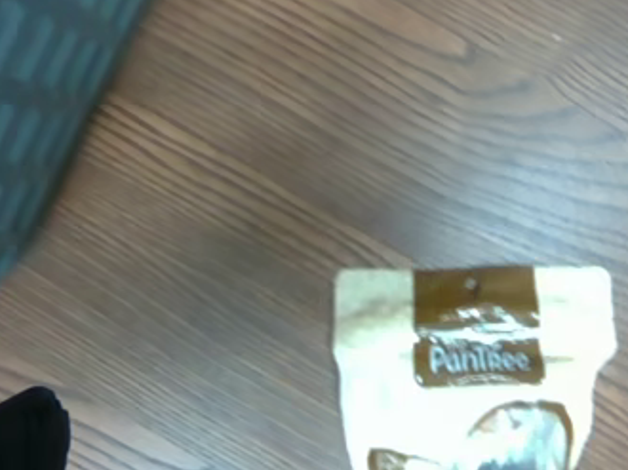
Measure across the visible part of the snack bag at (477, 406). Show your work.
True span ≈ 14.6 cm
Edge pixels: (341, 406), (590, 406)
Span in pixels = 590 - 341 = 249 px
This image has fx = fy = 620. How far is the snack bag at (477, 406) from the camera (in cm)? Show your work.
Depth = focal length × true span / span in pixels = 620 × 14.6 / 249 = 36.4 cm
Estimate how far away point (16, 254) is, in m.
0.331
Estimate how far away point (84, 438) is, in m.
0.358
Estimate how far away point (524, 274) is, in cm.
35.6
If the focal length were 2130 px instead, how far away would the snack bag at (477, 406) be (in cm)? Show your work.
Depth = focal length × true span / span in pixels = 2130 × 14.6 / 249 = 124.9 cm
